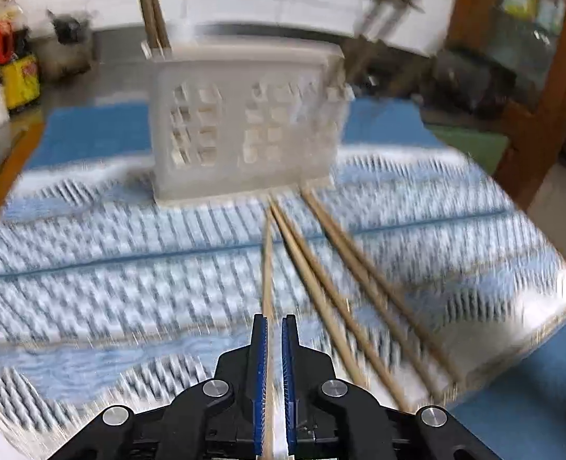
Which has the lower depth value, the point at 101,394 or the point at 45,212?
1) the point at 45,212 2) the point at 101,394

2) the point at 101,394

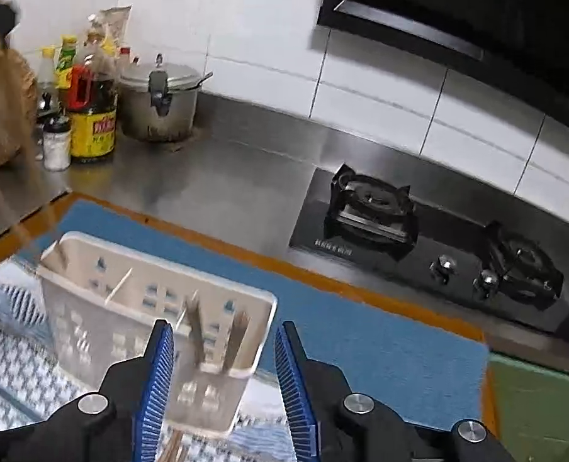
Which has the lower depth value, the point at 61,376 or the point at 84,334?
1) the point at 61,376 2) the point at 84,334

2) the point at 84,334

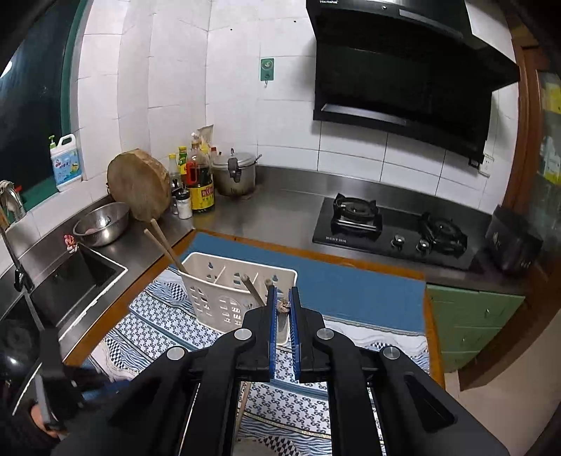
Which has the lower depth value, the point at 224,162 or the point at 247,374?
1) the point at 224,162 2) the point at 247,374

2) the point at 247,374

